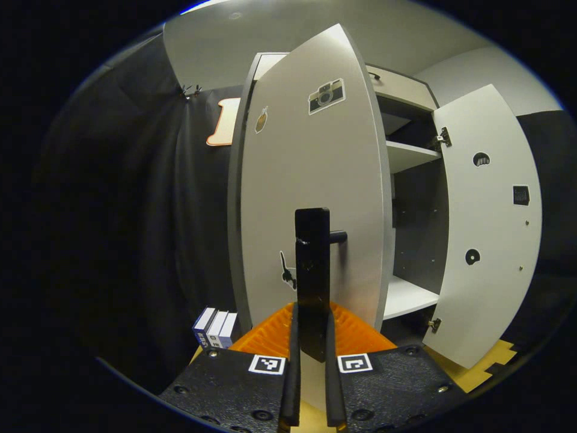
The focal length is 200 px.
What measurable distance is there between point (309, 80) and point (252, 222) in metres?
0.228

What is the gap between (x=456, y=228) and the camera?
1.081ft

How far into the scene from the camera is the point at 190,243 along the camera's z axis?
75.2cm

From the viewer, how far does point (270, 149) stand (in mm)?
232

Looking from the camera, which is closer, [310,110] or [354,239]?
[354,239]

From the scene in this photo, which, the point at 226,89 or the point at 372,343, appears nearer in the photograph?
the point at 372,343

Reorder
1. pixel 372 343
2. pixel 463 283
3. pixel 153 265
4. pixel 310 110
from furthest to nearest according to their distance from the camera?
pixel 153 265
pixel 463 283
pixel 310 110
pixel 372 343

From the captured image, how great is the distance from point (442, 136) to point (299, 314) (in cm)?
54.4

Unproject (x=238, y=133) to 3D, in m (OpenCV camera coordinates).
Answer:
(-0.093, -0.168, 0.311)

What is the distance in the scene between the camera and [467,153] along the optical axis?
26.9 cm

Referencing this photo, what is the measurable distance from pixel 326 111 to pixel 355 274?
0.529ft

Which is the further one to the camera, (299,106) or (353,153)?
(299,106)

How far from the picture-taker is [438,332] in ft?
1.035

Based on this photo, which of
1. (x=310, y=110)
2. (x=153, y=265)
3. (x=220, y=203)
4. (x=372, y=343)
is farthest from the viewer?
(x=220, y=203)

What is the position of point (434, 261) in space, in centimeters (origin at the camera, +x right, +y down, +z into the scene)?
(40.7, 14.7, 41.5)

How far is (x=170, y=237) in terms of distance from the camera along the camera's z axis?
27.39 inches

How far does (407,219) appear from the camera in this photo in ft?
1.823

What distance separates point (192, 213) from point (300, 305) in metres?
0.770

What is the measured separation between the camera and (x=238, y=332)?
465mm

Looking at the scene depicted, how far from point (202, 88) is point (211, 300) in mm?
1245

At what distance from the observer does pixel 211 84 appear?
77.0 cm

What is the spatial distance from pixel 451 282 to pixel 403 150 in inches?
15.86

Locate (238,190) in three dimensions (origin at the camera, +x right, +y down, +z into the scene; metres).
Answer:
(-0.083, -0.048, 0.310)
